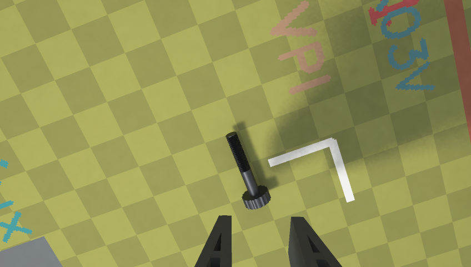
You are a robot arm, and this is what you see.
need to line up on the spot at 291,133, how much each way
Measure in mm. No need to be exact.
Answer: 12 millimeters to the right, 19 millimeters up
Before approaching the bolt, how far must I move horizontally and vertically to be lined up, in mm? No need to be exact.
Answer: 1 millimeter to the left, 1 millimeter up
Which way, and how far, should the hand shift sideways to be centered on the spot at 1,217?
(A) 92 millimeters to the right
(B) 92 millimeters to the left
Answer: B
Where does the spot at 219,175 lie vertically with respect to the gripper's line of approach, according to the wrist camera, in mm? No need to be exact.
Answer: 4 millimeters up
How far in the gripper's pointing direction does the bolt lie beyond the fingertips?
(A) 43 millimeters
(B) 24 millimeters
Answer: B
